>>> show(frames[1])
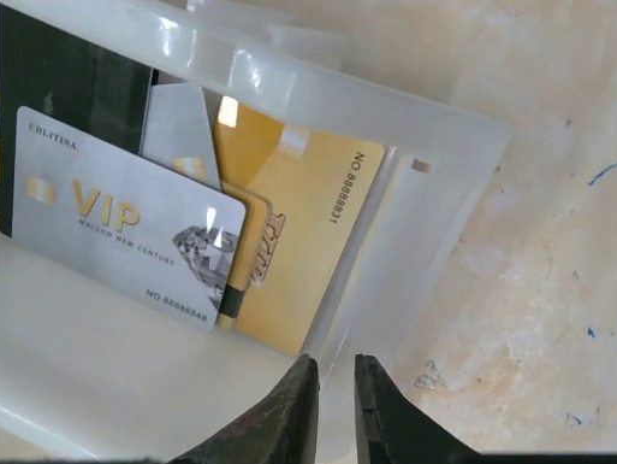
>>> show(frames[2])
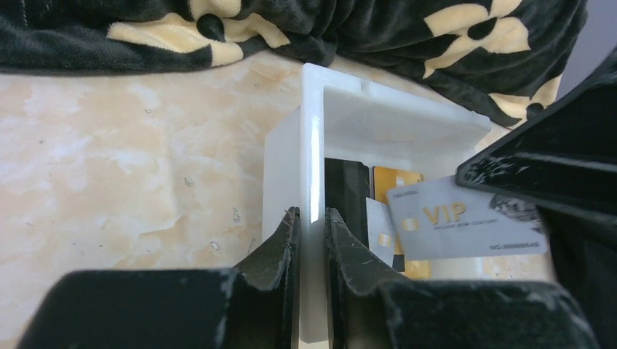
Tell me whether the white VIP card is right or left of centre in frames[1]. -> left
